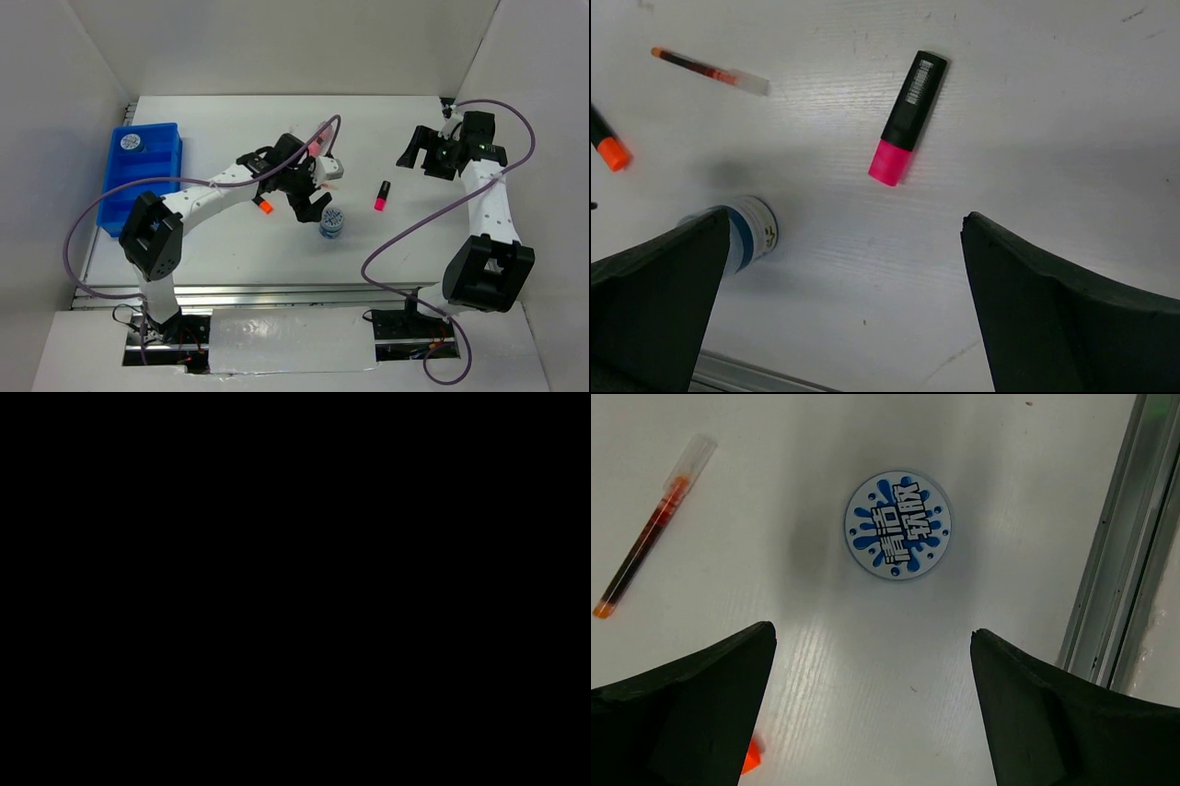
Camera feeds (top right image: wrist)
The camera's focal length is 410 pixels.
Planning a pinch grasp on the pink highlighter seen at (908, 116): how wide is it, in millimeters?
approximately 28 millimeters
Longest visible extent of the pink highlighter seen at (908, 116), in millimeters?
approximately 104 millimeters
